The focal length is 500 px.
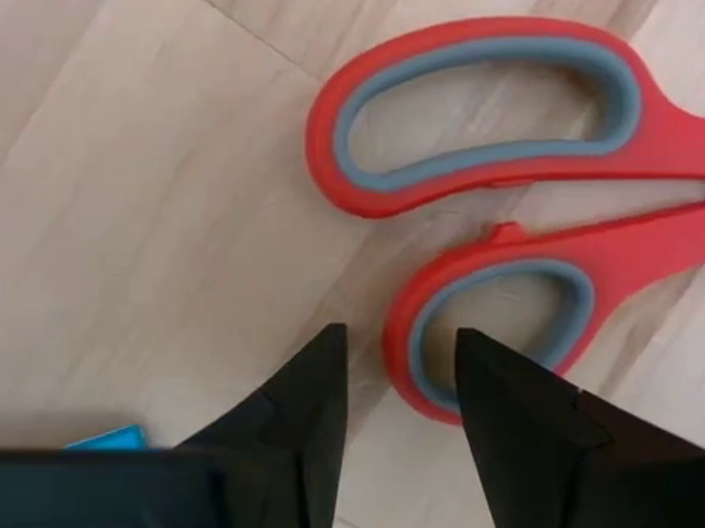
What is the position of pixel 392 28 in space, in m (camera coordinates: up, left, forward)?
(0.046, -0.008, 0.096)

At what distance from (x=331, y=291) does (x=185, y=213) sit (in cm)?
3.3

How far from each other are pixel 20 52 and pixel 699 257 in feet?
0.465

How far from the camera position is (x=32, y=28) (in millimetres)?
87

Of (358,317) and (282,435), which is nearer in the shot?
(282,435)

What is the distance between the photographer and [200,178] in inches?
3.80

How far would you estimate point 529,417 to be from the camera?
2.75 inches

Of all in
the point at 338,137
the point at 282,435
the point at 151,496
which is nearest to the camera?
the point at 151,496

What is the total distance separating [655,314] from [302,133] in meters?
0.092

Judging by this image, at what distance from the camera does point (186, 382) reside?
0.341ft

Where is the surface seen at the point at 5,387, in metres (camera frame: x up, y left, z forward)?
(-0.025, 0.071, 0.099)

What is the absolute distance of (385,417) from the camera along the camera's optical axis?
112mm

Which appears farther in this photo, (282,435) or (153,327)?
(153,327)

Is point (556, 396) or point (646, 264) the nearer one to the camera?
point (556, 396)

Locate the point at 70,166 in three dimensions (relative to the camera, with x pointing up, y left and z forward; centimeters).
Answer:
(1.9, 5.4, 9.3)

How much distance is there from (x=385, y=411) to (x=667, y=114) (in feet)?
0.280

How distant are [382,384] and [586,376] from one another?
50 mm

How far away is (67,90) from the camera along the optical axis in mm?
90

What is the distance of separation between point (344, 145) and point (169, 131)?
0.111ft

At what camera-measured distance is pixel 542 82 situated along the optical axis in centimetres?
10.1

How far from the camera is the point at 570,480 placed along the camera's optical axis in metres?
0.060

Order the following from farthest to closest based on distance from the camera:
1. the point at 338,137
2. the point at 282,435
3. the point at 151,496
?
the point at 338,137, the point at 282,435, the point at 151,496

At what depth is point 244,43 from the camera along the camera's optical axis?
0.305 feet
